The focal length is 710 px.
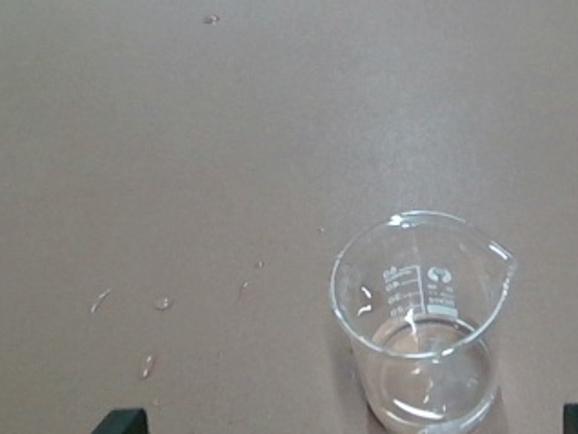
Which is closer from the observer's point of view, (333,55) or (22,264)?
(22,264)

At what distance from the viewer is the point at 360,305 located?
0.267 meters

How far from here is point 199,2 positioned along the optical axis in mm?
433

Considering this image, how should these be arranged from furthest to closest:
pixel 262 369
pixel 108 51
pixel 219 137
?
pixel 108 51
pixel 219 137
pixel 262 369

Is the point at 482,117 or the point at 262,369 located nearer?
the point at 262,369

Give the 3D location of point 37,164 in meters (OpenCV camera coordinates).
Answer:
(-0.119, -0.026, 0.361)

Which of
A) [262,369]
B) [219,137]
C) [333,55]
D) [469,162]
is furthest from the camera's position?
[333,55]

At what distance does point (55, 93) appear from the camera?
0.398 meters

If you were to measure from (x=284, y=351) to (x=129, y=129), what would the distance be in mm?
157

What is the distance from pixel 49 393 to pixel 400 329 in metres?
0.128

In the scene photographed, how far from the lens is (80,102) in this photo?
0.387 m

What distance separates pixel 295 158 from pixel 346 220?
0.047 meters

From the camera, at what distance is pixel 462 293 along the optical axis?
10.26 inches

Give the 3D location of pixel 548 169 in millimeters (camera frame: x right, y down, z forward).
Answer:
(111, -20, 289)

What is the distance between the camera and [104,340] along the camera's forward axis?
0.932 ft

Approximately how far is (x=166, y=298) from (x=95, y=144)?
0.357 feet

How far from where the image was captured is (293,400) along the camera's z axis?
25.0cm

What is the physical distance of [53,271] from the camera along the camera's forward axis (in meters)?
0.313

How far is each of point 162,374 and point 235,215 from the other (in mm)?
75

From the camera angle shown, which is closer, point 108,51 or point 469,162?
point 469,162

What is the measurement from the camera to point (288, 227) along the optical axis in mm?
300

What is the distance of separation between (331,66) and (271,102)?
38 mm

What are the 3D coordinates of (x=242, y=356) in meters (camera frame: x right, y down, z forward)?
(-0.016, 0.050, 0.266)
